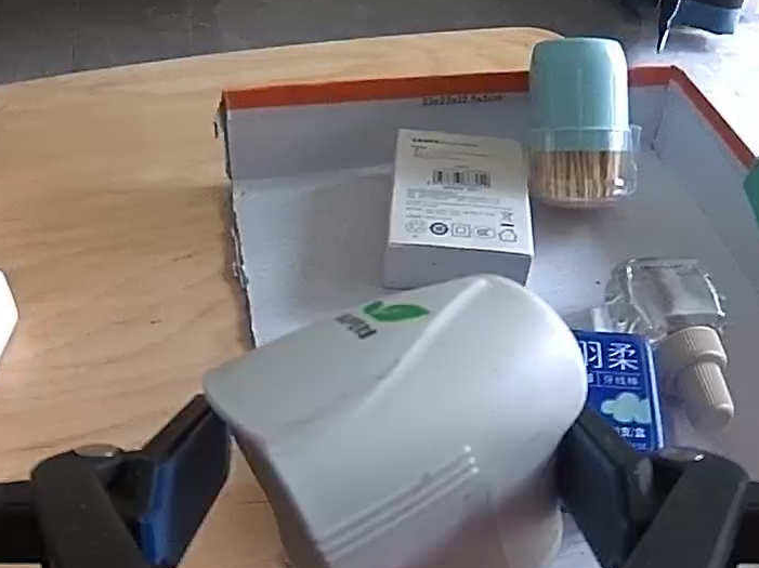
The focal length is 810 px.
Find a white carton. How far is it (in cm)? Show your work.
Pixel: (460, 205)
Endpoints: (389, 208), (530, 208)
Apparent span = 530 - 389 = 141 px
True span ≈ 5.9 cm
Distance = focal length × true span / apparent span = 810 × 5.9 / 141 = 33.9 cm
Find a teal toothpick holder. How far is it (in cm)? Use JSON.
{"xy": [580, 119], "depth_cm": 34.4}
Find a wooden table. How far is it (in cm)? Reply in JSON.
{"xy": [67, 196], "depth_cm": 36.5}
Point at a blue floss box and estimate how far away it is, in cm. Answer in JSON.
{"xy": [622, 374], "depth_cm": 26.5}
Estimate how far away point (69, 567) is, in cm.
7.2
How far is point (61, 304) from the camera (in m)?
0.32
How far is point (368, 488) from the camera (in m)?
0.11
